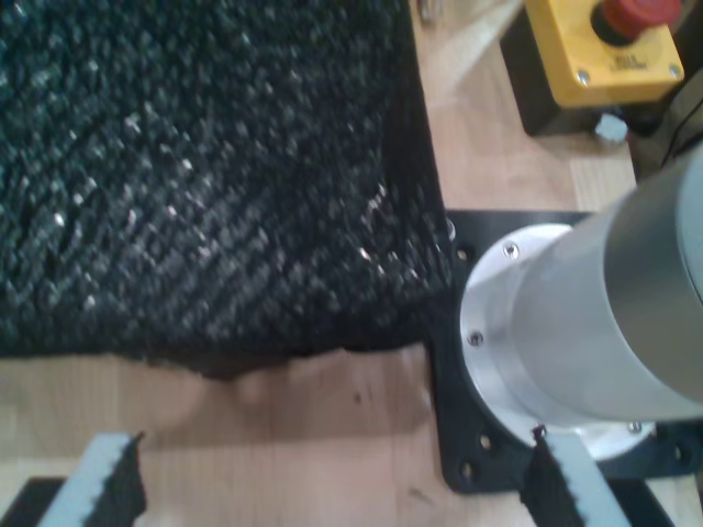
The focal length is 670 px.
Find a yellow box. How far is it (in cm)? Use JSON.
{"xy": [599, 43], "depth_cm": 34.6}
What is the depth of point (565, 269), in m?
0.296
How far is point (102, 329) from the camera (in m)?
0.226
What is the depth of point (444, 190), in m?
0.379
